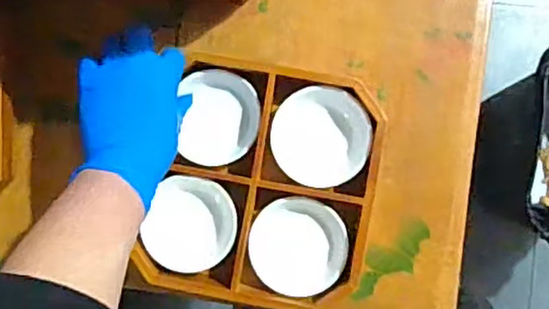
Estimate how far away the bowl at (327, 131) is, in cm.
57.5
